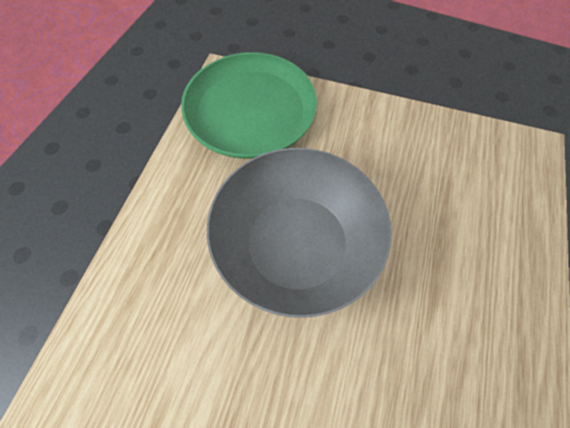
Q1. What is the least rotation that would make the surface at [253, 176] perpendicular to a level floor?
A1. 32°.

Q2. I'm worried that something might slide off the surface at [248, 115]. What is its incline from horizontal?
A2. 0°.

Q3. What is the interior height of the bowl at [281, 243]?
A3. 38 millimeters.

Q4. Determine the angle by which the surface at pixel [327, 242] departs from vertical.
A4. 90°.

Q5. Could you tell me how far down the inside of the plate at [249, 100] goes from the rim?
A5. 14 millimeters.

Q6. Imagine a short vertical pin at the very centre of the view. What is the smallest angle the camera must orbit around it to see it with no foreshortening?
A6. 64°.

